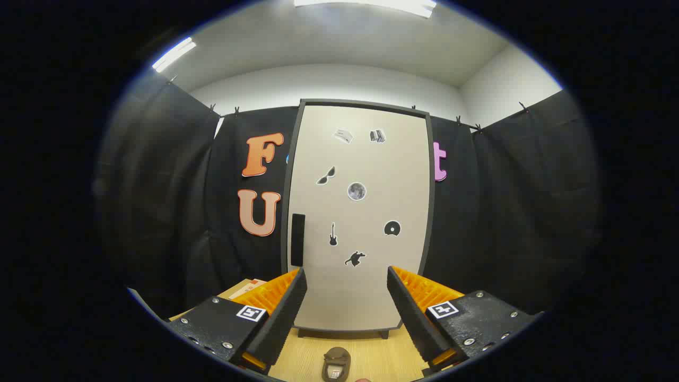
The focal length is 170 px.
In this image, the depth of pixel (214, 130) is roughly 92 cm.
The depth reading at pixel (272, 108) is 98 cm.
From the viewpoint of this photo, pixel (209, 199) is 89 cm away.
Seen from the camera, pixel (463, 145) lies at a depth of 100 cm.
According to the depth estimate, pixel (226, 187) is 92 cm from the camera.
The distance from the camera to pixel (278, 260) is 90 cm.
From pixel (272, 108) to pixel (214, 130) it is 49 cm.
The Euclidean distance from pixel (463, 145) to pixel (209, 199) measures 181 cm.
